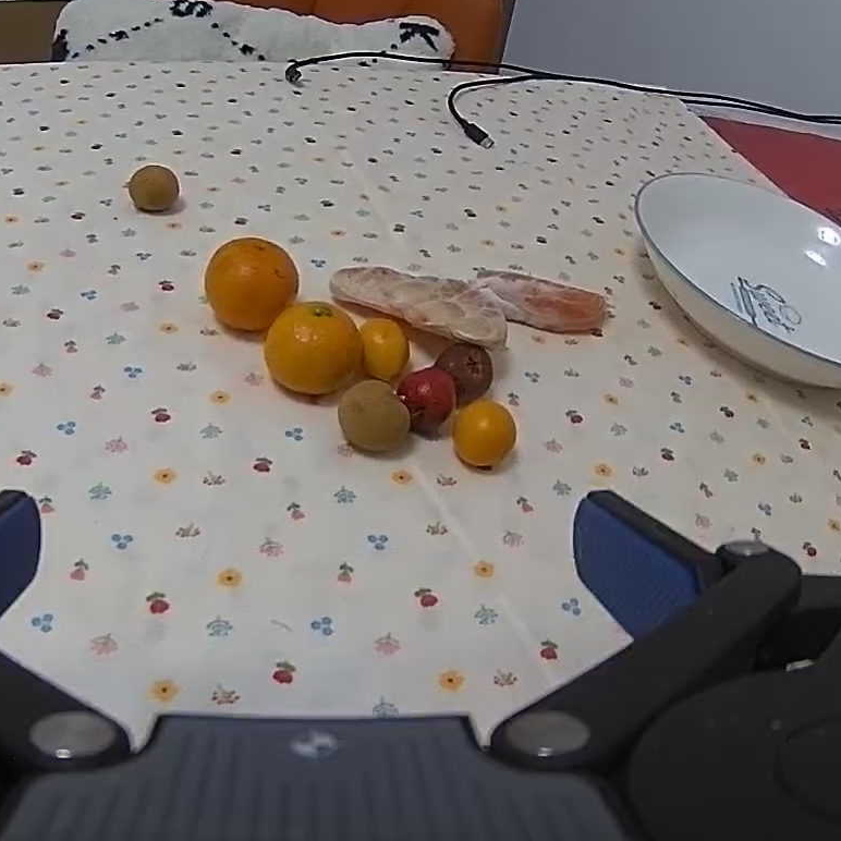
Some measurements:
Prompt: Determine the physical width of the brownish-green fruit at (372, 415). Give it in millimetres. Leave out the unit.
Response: 25

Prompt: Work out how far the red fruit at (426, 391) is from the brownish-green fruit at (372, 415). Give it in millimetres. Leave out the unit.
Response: 27

